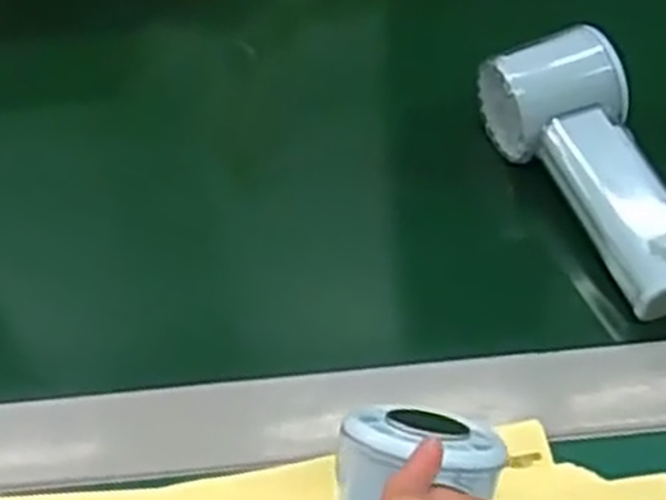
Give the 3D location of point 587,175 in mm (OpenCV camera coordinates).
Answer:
(119, -35, 456)

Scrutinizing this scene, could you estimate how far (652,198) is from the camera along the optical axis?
0.446m

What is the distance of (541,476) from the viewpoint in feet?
1.309

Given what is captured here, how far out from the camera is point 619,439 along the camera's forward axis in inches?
16.30

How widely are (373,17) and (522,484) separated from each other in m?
0.738

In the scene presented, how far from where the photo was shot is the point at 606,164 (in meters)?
0.457

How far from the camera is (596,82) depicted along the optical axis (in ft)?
1.552

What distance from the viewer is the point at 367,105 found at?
1.148 meters

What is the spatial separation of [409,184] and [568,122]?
75.3 cm

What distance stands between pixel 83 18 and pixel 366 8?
405 millimetres

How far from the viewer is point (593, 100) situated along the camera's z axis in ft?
1.549

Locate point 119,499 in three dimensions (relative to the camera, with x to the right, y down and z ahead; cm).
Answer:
(-8.6, 10.0, 40.4)

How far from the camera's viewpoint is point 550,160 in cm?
47.3

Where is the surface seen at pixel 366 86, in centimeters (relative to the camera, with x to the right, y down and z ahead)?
(3.9, -19.0, 112.7)

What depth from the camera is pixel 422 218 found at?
1258 millimetres

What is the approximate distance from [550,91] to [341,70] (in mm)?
666
